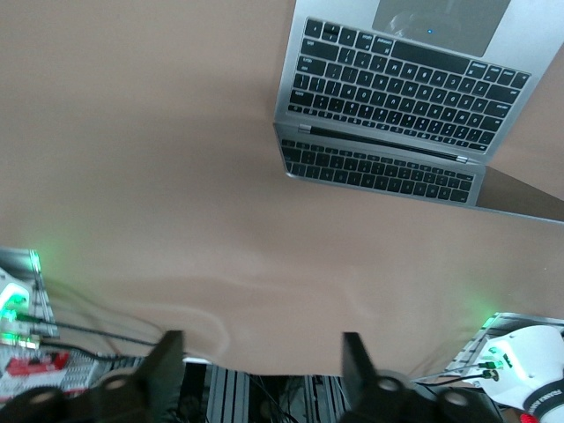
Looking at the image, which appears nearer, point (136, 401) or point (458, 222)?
point (136, 401)

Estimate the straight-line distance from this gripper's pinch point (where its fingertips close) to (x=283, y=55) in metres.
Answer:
0.325

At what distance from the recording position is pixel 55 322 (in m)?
0.616

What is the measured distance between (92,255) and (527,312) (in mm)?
809

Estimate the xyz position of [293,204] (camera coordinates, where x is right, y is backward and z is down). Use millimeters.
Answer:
(13, -496, -15)

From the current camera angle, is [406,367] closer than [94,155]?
No

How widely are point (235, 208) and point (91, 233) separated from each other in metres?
0.222

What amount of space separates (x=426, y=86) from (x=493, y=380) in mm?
644

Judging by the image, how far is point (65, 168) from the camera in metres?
0.446

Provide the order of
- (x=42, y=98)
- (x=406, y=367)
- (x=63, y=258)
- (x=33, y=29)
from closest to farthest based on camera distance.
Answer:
1. (x=33, y=29)
2. (x=42, y=98)
3. (x=63, y=258)
4. (x=406, y=367)

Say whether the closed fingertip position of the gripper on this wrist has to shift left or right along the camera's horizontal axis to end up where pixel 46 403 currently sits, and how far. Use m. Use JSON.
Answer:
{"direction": "left", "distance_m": 0.059}

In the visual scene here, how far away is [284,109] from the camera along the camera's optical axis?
412 millimetres

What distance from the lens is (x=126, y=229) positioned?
1.659 feet

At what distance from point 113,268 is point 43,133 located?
0.748ft

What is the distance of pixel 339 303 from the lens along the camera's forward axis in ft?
2.051

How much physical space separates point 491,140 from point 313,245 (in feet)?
0.944

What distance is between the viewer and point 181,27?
1.184 ft

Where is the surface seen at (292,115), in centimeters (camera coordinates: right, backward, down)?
(0.9, -41.6, -12.2)

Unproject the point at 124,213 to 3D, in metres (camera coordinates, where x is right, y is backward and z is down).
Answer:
(-0.231, -0.490, -0.002)

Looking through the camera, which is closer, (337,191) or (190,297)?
(337,191)

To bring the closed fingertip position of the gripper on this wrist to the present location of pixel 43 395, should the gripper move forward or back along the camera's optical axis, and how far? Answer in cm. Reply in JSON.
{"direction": "back", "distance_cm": 6.4}

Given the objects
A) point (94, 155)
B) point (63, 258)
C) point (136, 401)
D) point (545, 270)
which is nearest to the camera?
point (136, 401)

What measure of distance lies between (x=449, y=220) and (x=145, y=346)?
60.6 cm

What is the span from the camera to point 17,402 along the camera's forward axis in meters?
0.099

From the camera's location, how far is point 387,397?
0.103 m

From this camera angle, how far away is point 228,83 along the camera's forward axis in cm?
39.6

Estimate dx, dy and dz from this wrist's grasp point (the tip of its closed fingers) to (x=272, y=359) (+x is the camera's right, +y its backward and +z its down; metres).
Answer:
(-0.015, -0.550, 0.239)
